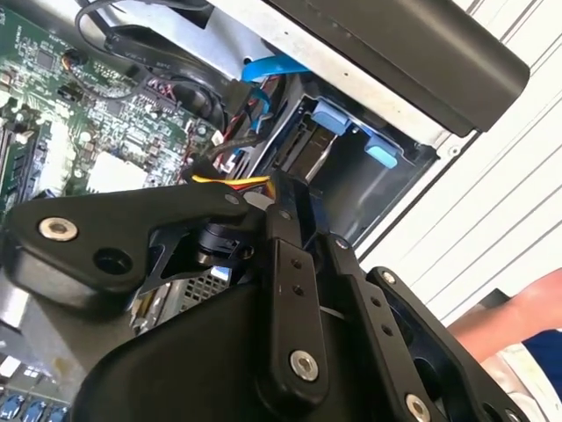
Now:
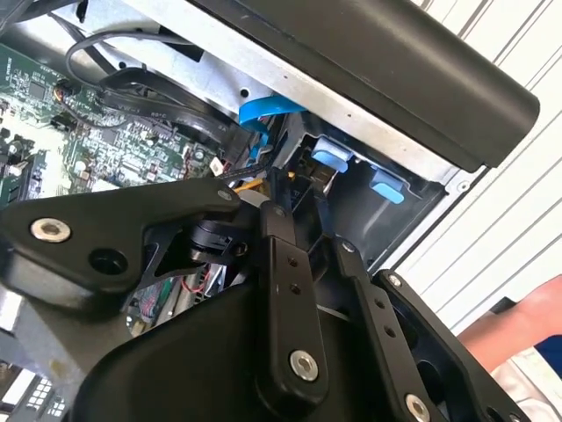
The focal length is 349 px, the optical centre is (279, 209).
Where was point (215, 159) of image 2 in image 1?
[217, 133]
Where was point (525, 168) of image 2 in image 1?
[522, 156]
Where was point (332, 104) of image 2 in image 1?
[330, 62]
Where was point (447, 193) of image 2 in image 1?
[438, 158]
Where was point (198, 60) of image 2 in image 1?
[203, 27]
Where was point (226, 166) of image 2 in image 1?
[226, 137]
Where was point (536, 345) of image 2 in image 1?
[525, 341]
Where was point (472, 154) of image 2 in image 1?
[464, 118]
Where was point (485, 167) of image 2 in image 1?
[475, 132]
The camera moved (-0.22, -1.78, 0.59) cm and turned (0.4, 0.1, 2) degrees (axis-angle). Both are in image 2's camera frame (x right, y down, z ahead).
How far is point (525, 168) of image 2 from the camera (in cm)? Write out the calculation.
Same point in image 1: (522, 156)
Lens distortion: small
Without the rotation = (522, 156) rotated by (-0.4, -0.1, -2) degrees = (519, 150)
Shift in y = 150 - 168 = -18 px
Pixels from centre = 150 - 209 = -59 px
Depth = (focal length × move down - pixels from centre × move ahead) / shift = (349 × (-1.78) - (-59) × 0.59) / (-18) = (-621.22 - (-34.81)) / (-18) = -586.41 / (-18) = 32.6 cm
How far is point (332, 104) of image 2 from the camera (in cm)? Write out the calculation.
Same point in image 1: (330, 62)
Lens distortion: small
Without the rotation = (330, 62) rotated by (-0.4, -0.1, -2) degrees = (324, 63)
Shift in y = 63 - 104 = -41 px
Pixels from centre = 63 - 209 = -146 px
Depth = (focal length × move down - pixels from centre × move ahead) / shift = (349 × (-1.78) - (-146) × 0.59) / (-41) = (-621.22 - (-86.14)) / (-41) = -535.08 / (-41) = 13.1 cm
